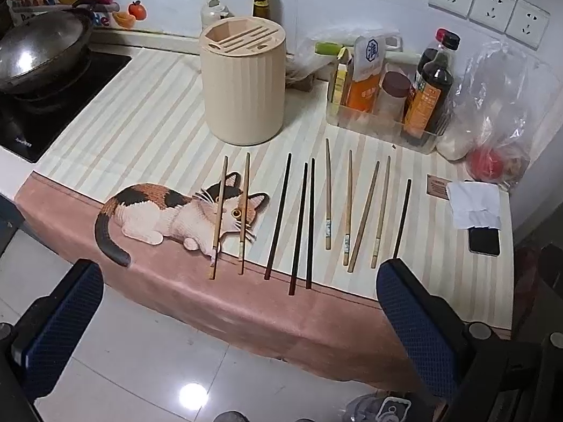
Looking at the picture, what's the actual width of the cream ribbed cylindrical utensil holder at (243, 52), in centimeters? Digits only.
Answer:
14.0
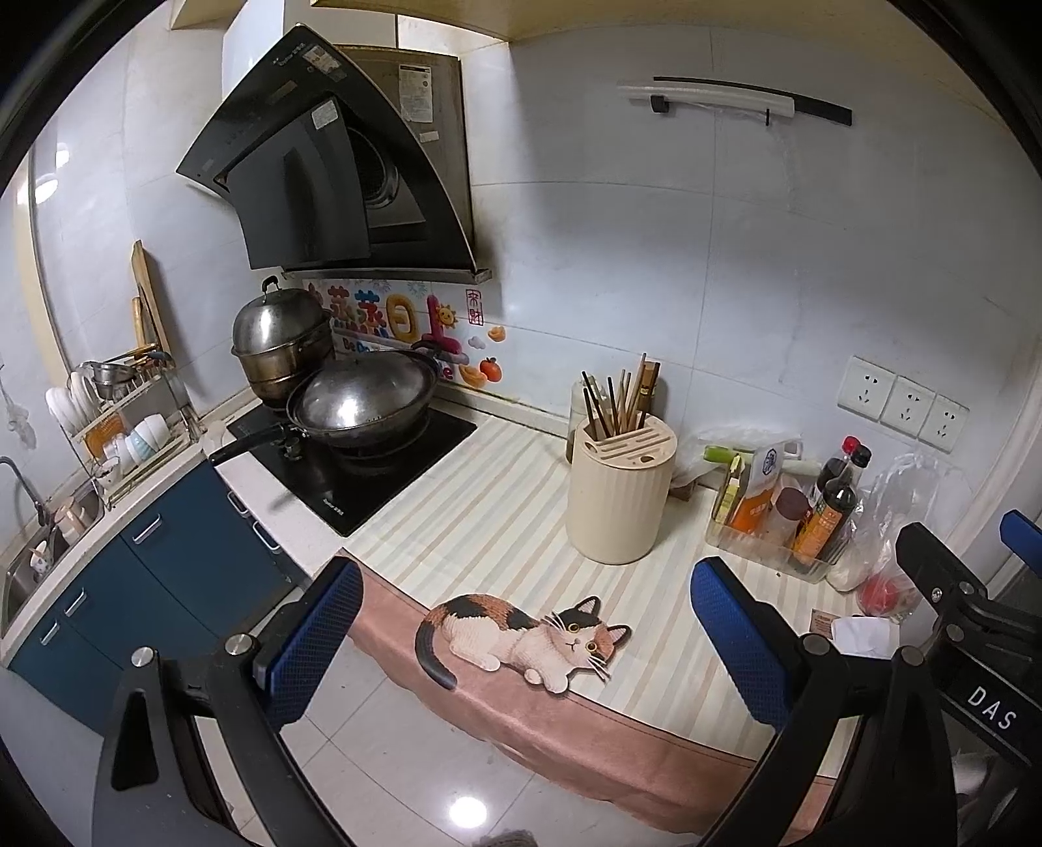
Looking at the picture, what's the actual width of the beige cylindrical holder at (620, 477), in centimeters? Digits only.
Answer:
13.9
